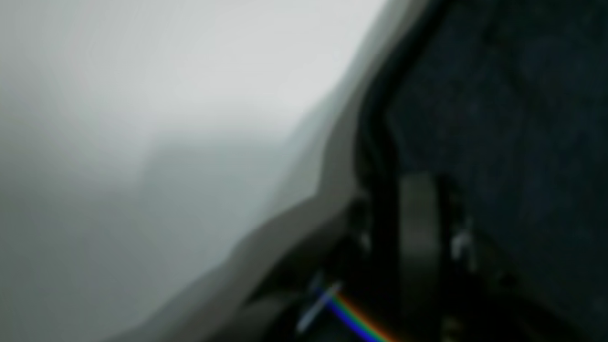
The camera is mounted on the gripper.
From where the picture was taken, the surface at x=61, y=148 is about 124 mm away.
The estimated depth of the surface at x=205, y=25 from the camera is 134 mm.
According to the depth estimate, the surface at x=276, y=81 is 132 mm from the camera.
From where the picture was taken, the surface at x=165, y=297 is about 118 mm away.
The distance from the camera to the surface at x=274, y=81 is 132 mm.
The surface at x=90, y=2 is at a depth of 135 mm.
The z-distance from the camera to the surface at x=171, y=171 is 124 mm.
